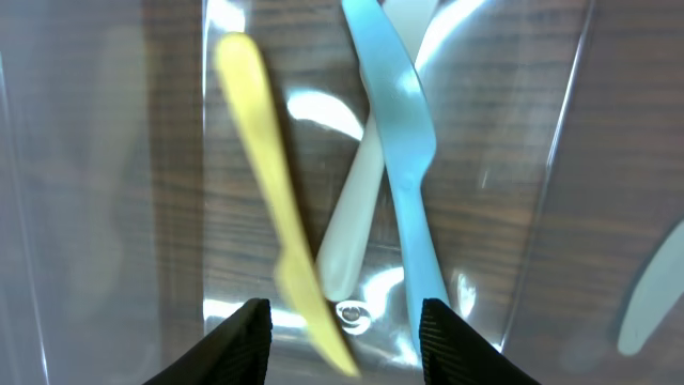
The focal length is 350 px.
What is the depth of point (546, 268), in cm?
16.7
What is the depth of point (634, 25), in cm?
13.8
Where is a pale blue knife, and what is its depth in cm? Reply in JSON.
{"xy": [400, 108], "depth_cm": 12.4}
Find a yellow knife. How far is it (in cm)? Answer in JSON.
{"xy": [241, 68], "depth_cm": 14.4}
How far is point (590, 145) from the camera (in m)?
0.151
